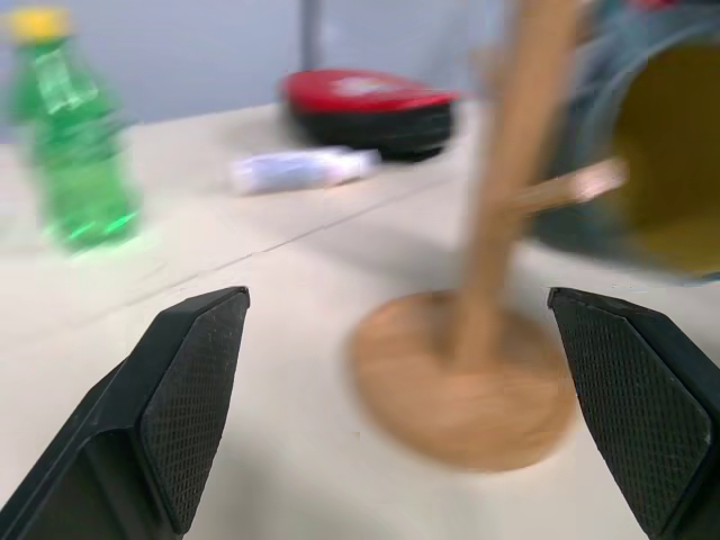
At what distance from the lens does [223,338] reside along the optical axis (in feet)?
0.278

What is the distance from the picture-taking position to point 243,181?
426 millimetres

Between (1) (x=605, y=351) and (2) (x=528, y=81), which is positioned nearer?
(1) (x=605, y=351)

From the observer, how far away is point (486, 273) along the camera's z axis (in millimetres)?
204

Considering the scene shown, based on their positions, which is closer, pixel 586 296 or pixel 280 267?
pixel 586 296

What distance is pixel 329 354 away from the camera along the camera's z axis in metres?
0.261

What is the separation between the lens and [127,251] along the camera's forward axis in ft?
1.131

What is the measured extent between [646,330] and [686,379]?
0.038 feet

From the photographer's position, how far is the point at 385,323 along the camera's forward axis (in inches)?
10.76

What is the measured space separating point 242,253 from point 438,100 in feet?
0.961

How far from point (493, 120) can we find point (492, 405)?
13.6 centimetres

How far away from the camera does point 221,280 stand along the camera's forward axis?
0.318 m

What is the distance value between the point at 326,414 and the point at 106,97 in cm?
26.9

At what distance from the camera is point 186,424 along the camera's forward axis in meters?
0.068

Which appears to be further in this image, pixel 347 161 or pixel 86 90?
pixel 347 161

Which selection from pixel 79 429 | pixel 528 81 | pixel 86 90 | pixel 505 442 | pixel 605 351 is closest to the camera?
pixel 79 429

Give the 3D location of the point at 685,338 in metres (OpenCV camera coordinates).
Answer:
(0.052, 0.011, 0.070)

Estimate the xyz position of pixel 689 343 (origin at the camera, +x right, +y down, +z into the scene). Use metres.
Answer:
(0.052, 0.011, 0.069)

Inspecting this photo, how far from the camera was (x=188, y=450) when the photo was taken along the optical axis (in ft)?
0.224

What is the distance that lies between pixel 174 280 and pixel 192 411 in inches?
10.57

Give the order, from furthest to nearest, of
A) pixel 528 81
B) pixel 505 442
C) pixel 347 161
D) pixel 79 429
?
pixel 347 161 > pixel 505 442 > pixel 528 81 > pixel 79 429

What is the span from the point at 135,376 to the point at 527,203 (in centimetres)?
13.4

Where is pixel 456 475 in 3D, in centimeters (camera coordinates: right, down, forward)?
(4.3, 9.2, 20.1)
